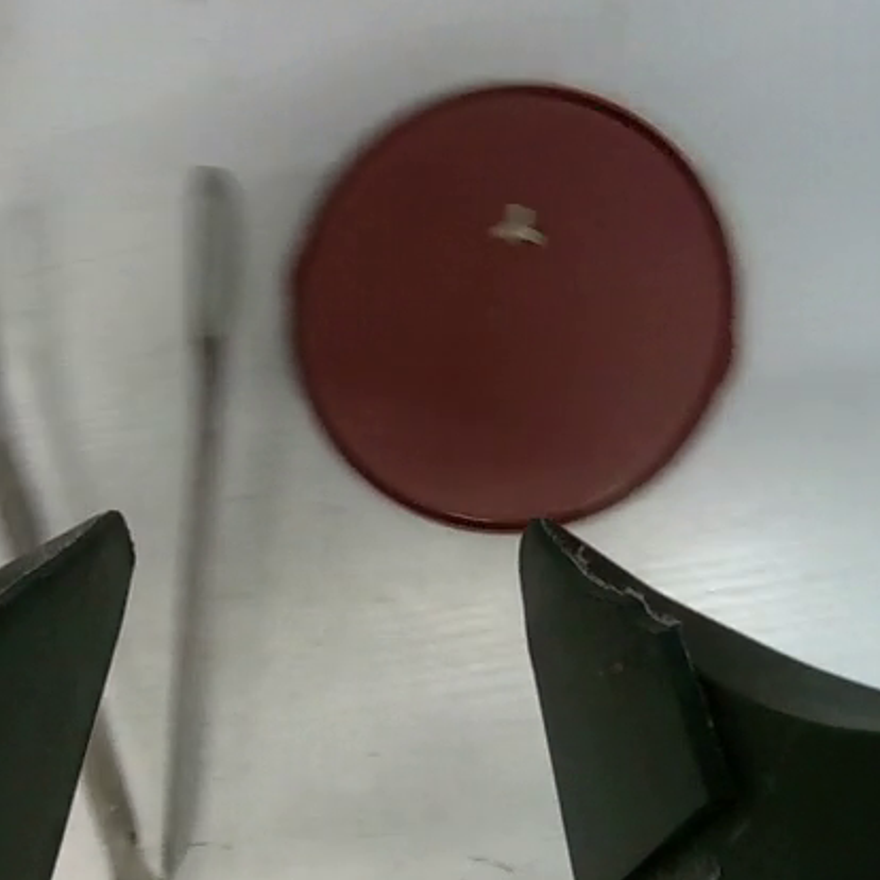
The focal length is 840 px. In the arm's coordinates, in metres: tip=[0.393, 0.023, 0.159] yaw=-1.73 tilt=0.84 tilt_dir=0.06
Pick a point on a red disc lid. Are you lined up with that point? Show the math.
Red disc lid: pixel (515, 300)
Spot straight below the gripper: (428, 469)
Error right in the picture ≈ 0.027 m
Error up in the picture ≈ 0.054 m
Picture right, in the arm's axes = (cos(yaw), sin(yaw)) = (cos(-1.73), sin(-1.73)) = (-0.159, -0.987)
Picture up, in the arm's axes = (-sin(yaw), cos(yaw)) = (0.987, -0.159)
Move = error right * picture right + error up * picture up = 0.027 * (-0.159, -0.987) + 0.054 * (0.987, -0.159) = (0.049, -0.035) m
New position = tip + move = (0.393, 0.023) + (0.049, -0.035) = (0.442, -0.012) m
Distance to move = sqrt(0.049^2 + (-0.035)^2) = 0.060 m
Lined up (within 0.02 m)? 0.060 >= 0.02, so no
